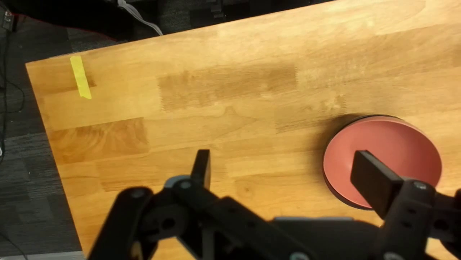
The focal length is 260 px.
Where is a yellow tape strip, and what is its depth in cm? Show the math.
Location: (76, 59)
Edge pixels: (74, 56), (86, 97)
Span in pixels = √((86 - 74)² + (97 - 56)²) = 43 px
Real span ≈ 8.8 cm
Depth = focal length · real span / span in pixels = 260 · 8.8 / 43 = 53.2 cm
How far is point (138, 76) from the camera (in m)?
0.545
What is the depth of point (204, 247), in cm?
9.8
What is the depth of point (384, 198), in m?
0.128
